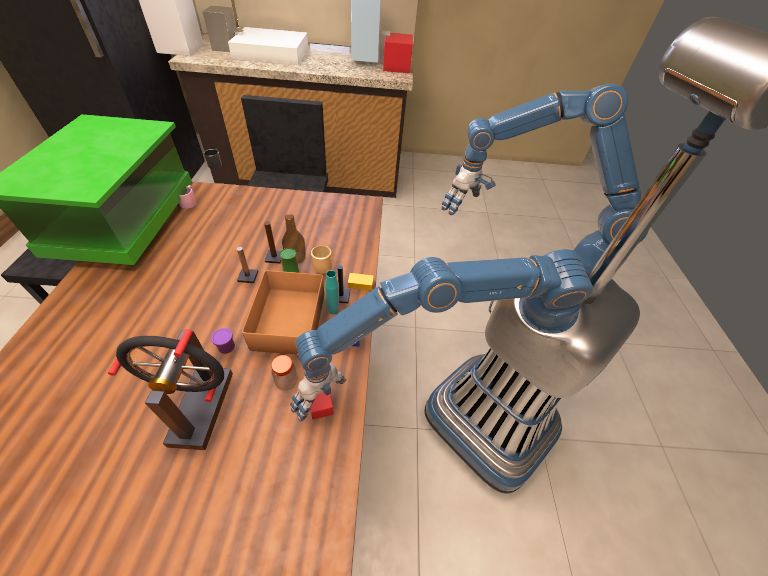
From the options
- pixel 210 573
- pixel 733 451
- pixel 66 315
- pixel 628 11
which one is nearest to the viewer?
pixel 210 573

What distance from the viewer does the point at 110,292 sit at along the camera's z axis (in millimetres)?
1264

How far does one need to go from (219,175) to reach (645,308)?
3.26m

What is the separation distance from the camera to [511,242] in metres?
2.76

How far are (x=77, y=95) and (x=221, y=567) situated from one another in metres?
2.73

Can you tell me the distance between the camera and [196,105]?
2.56m

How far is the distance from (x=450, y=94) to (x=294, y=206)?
222.9 centimetres

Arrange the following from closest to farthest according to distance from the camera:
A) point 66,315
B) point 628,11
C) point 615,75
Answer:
point 66,315
point 628,11
point 615,75

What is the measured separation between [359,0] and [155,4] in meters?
1.23

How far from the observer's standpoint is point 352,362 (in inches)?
44.99

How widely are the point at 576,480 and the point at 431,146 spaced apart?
293.9 centimetres

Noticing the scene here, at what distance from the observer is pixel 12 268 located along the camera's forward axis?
5.475ft

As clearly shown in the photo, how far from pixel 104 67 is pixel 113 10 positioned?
0.31m

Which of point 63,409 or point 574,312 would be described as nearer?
point 574,312

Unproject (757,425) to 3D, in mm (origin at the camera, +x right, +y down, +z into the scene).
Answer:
(1933, 712, 1898)

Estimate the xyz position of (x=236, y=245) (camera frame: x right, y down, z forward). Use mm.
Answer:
(-587, -169, 1460)

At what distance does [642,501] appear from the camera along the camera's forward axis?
1.62m

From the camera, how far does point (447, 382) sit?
5.729 feet

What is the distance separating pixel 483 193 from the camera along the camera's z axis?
317.4cm

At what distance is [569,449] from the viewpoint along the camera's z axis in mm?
1753

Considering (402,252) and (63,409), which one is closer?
(63,409)

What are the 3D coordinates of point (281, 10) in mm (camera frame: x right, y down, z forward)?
(-724, -1961, 2591)

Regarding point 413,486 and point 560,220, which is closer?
point 413,486
